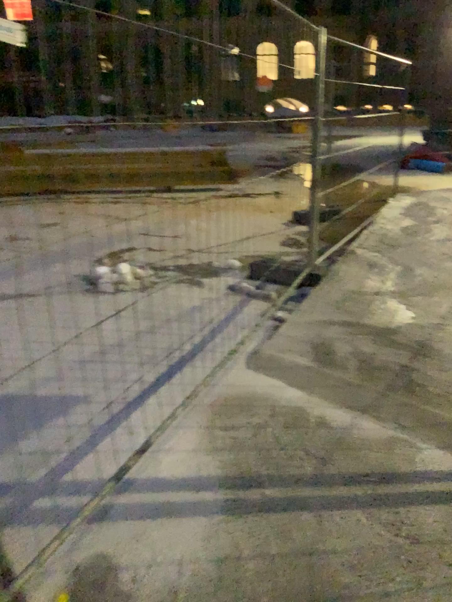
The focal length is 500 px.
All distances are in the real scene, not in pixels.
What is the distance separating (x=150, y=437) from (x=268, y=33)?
2.26m

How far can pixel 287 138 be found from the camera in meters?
3.31

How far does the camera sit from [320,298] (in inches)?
148

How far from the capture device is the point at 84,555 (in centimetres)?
166

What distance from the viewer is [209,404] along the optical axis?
100.0 inches

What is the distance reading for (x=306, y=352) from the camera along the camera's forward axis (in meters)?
3.00

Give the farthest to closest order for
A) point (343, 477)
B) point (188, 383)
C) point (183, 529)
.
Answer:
point (188, 383) → point (343, 477) → point (183, 529)

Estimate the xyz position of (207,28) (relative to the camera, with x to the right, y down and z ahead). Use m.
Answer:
(-0.07, -1.10, 2.07)

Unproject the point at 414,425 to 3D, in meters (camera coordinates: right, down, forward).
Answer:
(0.88, 0.61, 2.32)

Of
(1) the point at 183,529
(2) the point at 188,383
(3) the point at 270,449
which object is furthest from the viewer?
(2) the point at 188,383

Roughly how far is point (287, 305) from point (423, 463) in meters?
1.74

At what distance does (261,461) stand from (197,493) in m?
0.33

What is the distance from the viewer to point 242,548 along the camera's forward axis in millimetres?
1692

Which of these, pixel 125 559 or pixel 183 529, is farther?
pixel 183 529

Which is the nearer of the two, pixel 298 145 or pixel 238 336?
pixel 238 336

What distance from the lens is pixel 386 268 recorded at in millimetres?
4270

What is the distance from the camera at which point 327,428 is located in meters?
2.33

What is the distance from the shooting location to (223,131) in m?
2.38

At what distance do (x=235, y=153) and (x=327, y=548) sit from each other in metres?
1.83

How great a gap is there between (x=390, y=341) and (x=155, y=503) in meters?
1.82

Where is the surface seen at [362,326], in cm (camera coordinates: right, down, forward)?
(90, 21, 327)

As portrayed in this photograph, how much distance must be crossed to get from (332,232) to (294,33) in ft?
6.85
